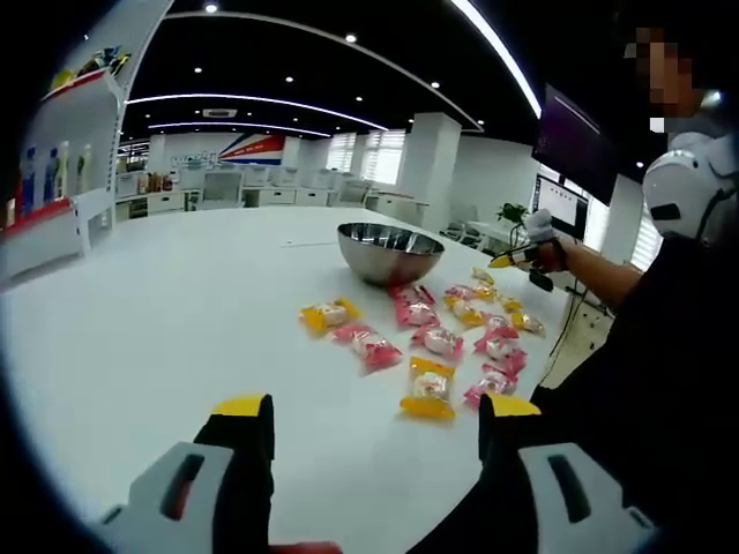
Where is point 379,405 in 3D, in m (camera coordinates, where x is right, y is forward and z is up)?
(0.002, 0.204, -0.115)

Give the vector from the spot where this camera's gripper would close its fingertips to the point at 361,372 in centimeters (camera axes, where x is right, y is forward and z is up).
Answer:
(-1.3, 11.7, -4.4)

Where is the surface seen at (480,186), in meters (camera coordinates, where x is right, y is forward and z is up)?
(2.190, 4.550, 2.005)

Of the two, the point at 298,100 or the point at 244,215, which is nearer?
the point at 244,215

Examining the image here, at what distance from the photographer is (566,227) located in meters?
0.857

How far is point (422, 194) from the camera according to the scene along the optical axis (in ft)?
13.755

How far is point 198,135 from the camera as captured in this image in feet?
16.482

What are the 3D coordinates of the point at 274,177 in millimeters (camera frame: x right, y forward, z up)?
(-1062, 2185, 1070)

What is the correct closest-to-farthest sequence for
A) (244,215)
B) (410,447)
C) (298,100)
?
(410,447)
(244,215)
(298,100)

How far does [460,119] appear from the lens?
3.823 metres

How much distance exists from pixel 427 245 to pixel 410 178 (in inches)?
169.53

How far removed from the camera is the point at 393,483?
0.133 m

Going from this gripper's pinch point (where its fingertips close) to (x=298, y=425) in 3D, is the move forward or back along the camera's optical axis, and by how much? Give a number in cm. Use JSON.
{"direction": "forward", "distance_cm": 4.2}

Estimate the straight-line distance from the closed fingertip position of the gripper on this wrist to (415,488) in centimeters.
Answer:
10.7

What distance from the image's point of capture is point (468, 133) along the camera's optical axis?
14.788 ft

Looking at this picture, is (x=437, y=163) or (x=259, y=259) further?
(x=437, y=163)

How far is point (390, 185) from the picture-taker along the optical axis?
5235 mm

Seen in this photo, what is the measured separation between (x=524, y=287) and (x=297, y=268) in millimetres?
606

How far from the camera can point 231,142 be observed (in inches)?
221.99

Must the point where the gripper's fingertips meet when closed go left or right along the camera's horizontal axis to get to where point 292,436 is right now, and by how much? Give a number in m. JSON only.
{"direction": "left", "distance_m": 0.064}

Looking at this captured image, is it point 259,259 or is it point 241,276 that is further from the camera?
point 259,259

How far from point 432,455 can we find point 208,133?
28.821 ft

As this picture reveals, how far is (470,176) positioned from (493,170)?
1.819 feet

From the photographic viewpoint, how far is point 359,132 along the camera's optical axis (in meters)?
5.692

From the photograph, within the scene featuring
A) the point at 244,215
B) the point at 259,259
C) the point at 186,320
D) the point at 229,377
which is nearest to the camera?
the point at 229,377

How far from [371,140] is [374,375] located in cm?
642.7

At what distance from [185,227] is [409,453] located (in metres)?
0.827
